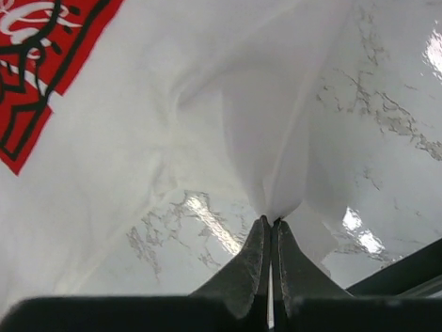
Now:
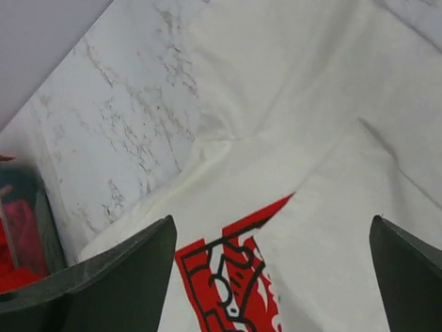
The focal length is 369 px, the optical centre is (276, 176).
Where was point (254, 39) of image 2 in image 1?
out of view
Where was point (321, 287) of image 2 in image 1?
[98, 102]
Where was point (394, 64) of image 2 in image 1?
out of view
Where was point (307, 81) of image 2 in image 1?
out of view
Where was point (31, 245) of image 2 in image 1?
out of view
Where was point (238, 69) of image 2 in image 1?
out of view
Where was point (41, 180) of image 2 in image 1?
out of view
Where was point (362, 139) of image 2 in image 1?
out of view
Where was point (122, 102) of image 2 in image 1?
out of view
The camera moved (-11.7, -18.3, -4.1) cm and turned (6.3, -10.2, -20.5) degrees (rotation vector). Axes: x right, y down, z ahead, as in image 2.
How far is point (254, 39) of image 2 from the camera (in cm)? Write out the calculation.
Same point in image 1: out of view, so can't triangulate
Estimated depth ≈ 39.4 cm
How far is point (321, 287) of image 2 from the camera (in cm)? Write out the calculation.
Same point in image 1: (98, 102)
Lens distortion: small
With the camera's turn undone = (98, 102) rotated by (-6.3, 10.2, 20.5) degrees = (202, 104)
Parallax in y = 104 − 287 = -183 px
Pixels from centre = 104 − 176 = -72 px
Depth = (focal length × move down − pixels from centre × move ahead) ÷ parallax = (369 × (-18.3) − (-72) × (-4.1)) ÷ (-183) = (-6752.7 − 295.2) ÷ (-183) = -7047.9 ÷ (-183) = 38.5 cm
